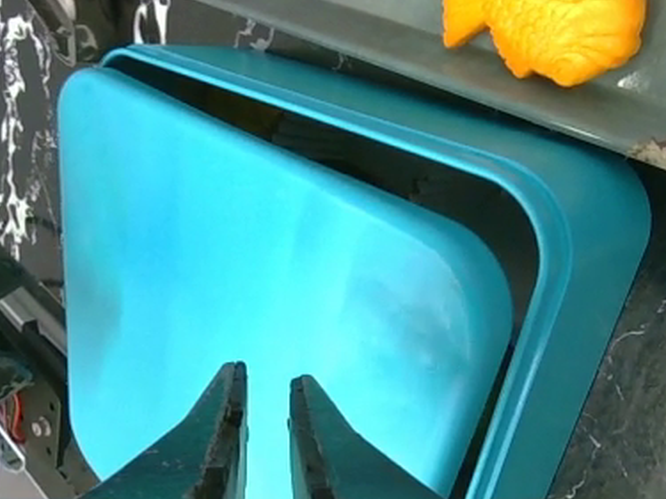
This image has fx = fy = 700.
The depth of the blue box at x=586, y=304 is 6.5 inches.
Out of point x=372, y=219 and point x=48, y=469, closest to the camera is point x=372, y=219.
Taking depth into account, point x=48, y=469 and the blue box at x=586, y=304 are 16.9 inches apart.
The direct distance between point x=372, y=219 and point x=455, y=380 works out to 1.6 inches.
